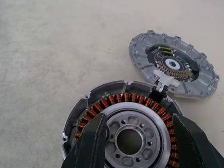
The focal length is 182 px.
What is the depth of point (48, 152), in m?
0.116
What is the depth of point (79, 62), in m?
0.160
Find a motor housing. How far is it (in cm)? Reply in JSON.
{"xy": [82, 103], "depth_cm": 11.4}
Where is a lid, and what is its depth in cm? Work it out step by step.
Location: (200, 82)
Endpoints: (130, 41), (216, 87)
Size in the image = √((216 - 130)² + (87 - 41)²) = 98 px
Physical size ≈ 7.9 cm
Distance = focal length × physical size / size in the image = 182 × 7.9 / 98 = 14.7 cm
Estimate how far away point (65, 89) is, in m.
0.142
